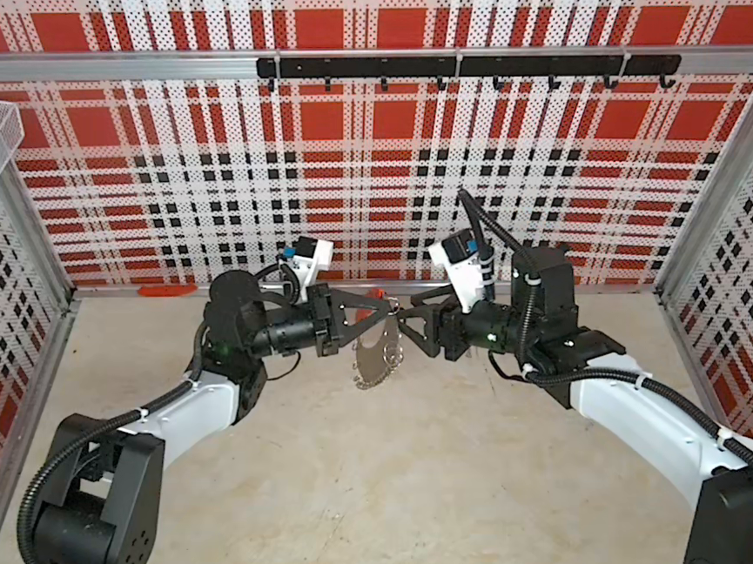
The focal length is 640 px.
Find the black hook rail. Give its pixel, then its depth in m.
(612, 67), 0.905 m
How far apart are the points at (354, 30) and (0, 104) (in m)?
0.516
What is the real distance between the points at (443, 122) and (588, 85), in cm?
22.2
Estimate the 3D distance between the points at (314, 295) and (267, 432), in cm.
35.9
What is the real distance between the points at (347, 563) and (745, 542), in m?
0.536
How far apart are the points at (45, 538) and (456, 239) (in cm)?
51.8
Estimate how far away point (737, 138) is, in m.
1.020
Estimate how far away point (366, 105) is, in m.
1.002
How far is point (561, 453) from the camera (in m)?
1.009
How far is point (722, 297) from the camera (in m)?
1.114
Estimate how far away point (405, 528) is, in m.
0.934
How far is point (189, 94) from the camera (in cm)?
98.2
